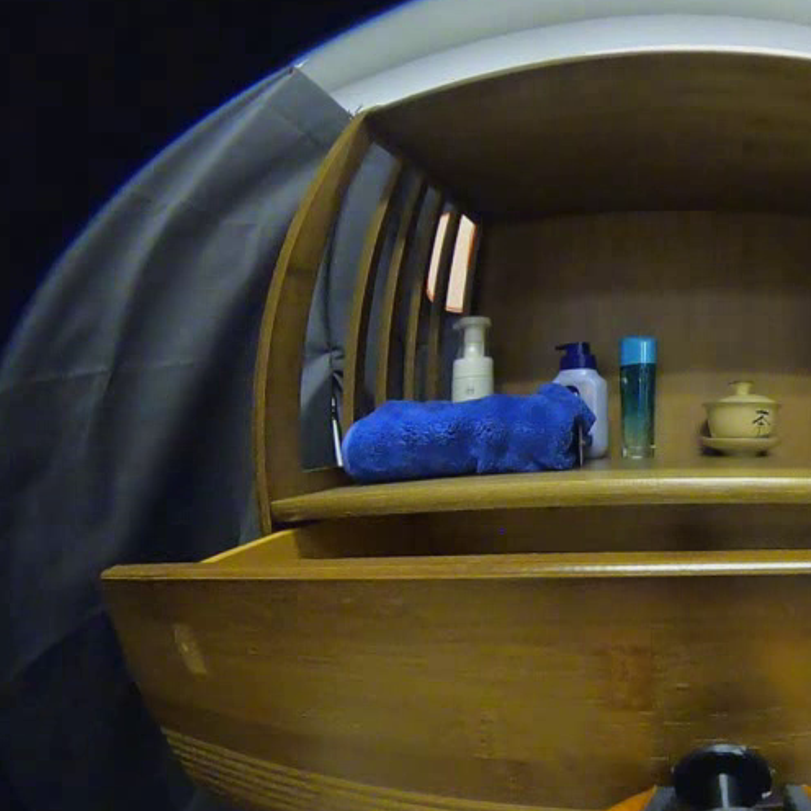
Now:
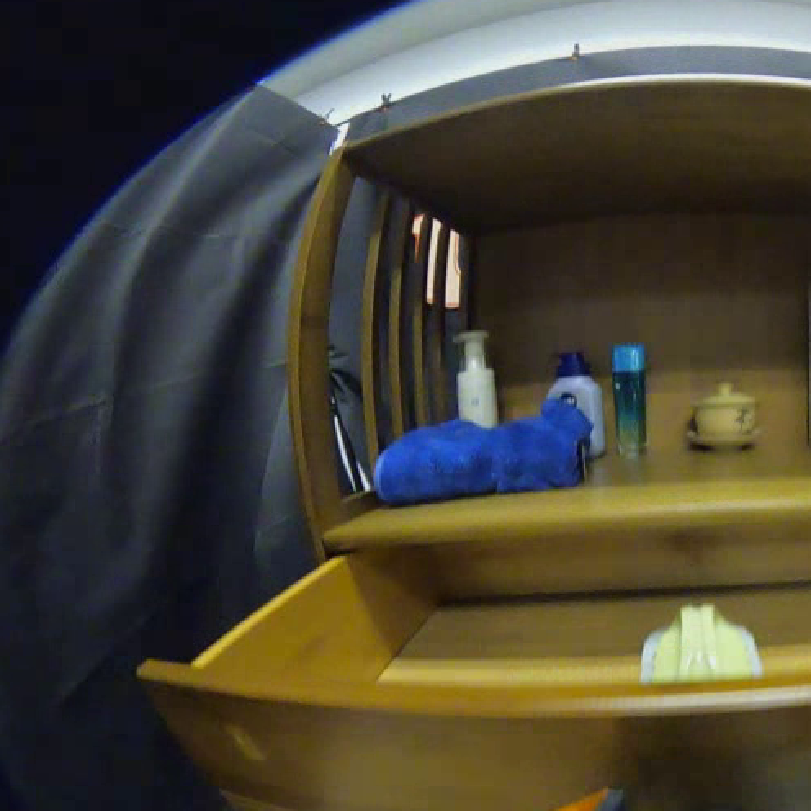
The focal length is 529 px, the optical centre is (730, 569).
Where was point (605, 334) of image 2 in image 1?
[616, 329]
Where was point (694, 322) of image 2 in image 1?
[710, 322]
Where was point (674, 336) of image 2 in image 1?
[689, 335]
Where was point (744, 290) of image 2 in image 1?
[765, 291]
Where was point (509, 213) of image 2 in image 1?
[523, 202]
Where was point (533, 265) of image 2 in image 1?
[545, 258]
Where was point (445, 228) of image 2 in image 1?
[456, 212]
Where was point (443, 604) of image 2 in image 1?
hidden
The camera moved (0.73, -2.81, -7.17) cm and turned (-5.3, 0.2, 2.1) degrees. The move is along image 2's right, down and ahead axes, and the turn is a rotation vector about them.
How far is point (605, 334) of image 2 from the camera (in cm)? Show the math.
In image 1: (616, 329)
Lens distortion: too large to triangulate
Estimated depth ~ 61.2 cm
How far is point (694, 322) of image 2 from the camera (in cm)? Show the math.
In image 1: (710, 322)
Lens distortion: too large to triangulate
Estimated depth ~ 61.7 cm
